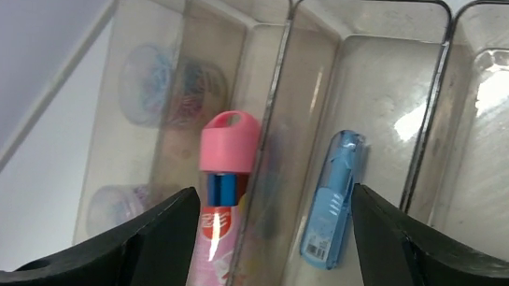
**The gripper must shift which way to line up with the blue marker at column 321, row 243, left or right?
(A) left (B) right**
B

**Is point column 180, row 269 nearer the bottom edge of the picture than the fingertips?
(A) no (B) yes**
B

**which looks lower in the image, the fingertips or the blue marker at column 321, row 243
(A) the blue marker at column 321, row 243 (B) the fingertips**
A

